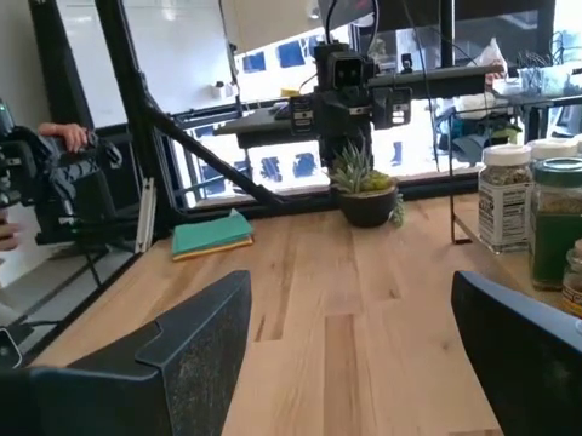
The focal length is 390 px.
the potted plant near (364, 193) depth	620 millimeters
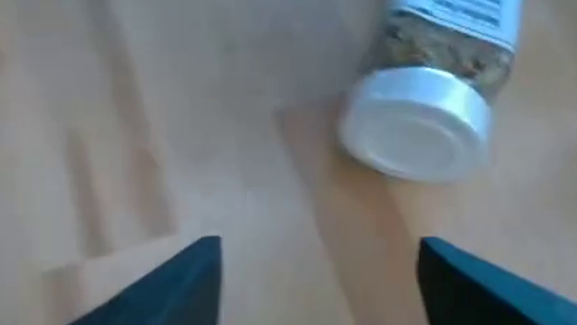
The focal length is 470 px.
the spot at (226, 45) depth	187 millimeters
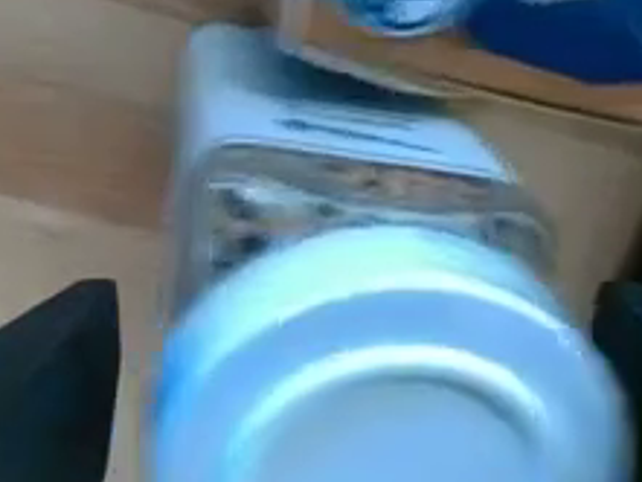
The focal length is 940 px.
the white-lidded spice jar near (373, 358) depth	87 millimeters
